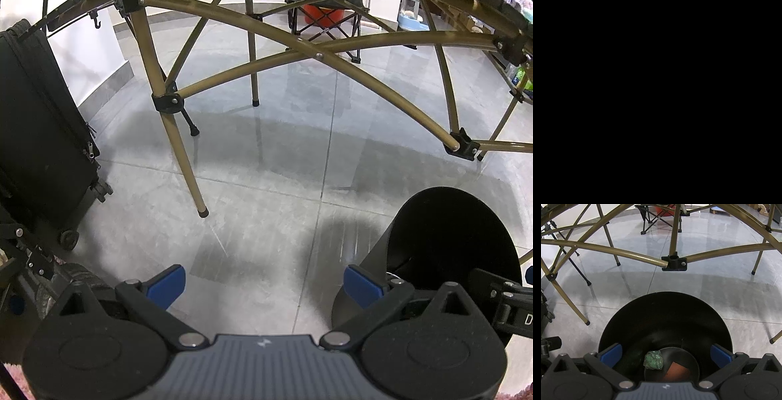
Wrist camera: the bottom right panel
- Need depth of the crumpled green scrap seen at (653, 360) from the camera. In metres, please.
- 0.388 metres
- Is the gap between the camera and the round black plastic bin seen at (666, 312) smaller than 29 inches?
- yes
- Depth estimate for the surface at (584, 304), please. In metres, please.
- 0.651 metres
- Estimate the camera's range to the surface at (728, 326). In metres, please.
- 0.483 metres
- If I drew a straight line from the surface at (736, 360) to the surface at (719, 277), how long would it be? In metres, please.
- 0.652 metres
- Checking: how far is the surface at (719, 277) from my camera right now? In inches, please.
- 25.7 inches
